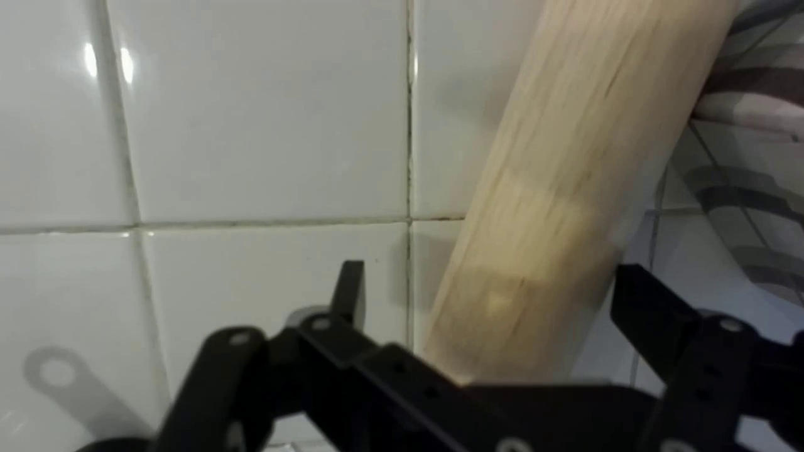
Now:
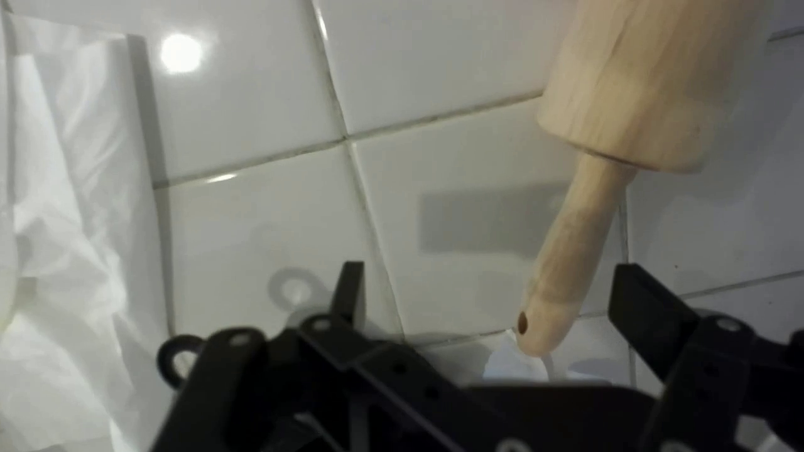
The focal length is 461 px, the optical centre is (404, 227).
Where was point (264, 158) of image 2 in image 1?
[43, 229]
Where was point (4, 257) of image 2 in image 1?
out of view
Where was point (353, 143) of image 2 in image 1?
[145, 231]
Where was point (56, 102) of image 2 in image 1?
out of view
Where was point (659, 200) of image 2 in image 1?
hidden
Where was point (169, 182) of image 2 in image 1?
out of view
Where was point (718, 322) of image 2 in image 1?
on the gripper
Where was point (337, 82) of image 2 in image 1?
[136, 170]
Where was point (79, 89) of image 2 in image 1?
out of view
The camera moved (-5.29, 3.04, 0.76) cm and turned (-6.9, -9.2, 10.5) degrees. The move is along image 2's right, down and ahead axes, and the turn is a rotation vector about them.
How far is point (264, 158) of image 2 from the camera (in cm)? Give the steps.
In image 1: (43, 229)
Lens distortion: small
With the camera's turn undone = (43, 229) rotated by (6.9, 9.2, -10.5) degrees = (151, 229)
Shift in x = 151 − 264 = -113 px
Pixels from centre = 151 − 404 = -253 px
Depth = (focal length × move right − pixels from centre × move ahead) ÷ shift = (461 × (-5.29) − (-253) × 0.76) ÷ (-113) = (-2438.69 − (-192.28)) ÷ (-113) = -2246.41 ÷ (-113) = 19.9 cm
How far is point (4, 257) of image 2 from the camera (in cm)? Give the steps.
In image 1: out of view, so can't triangulate
Depth by eye ≈ 20.7 cm
